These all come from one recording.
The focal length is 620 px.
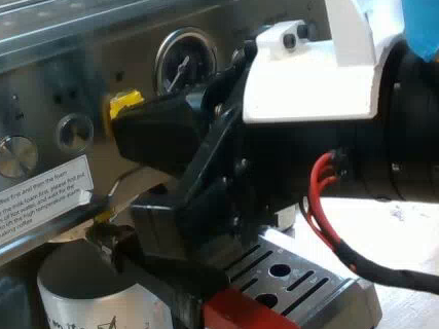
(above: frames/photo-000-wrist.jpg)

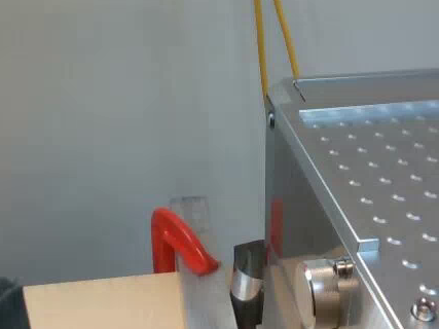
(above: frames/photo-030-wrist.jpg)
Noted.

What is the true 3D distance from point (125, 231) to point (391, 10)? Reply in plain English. Approximately 52.9cm.
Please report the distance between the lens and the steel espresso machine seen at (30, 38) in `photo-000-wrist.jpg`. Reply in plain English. Roughly 27.6cm from the viewpoint.
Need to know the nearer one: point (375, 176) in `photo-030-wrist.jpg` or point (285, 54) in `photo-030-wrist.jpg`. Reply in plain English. Point (375, 176) in `photo-030-wrist.jpg` is closer to the camera.
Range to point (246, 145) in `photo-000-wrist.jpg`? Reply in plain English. I'd estimate 25.5cm.
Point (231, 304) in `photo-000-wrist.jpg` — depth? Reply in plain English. 29.6cm from the camera.
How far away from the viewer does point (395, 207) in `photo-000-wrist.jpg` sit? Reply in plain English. Point (395, 207) in `photo-000-wrist.jpg` sits about 71.1cm away.
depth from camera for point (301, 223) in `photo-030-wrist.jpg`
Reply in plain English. I'd estimate 38.0cm.
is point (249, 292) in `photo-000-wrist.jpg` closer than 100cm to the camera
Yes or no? Yes.
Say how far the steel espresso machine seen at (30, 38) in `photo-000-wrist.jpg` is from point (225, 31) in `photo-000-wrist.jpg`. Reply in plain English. My estimate is 12.0cm.
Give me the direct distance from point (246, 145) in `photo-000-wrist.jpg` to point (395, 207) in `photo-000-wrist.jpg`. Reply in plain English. Close to 49.7cm.
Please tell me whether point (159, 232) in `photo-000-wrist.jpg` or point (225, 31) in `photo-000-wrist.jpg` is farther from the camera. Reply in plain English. Looks like point (225, 31) in `photo-000-wrist.jpg`.
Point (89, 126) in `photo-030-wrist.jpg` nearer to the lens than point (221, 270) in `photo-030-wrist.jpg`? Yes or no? No.
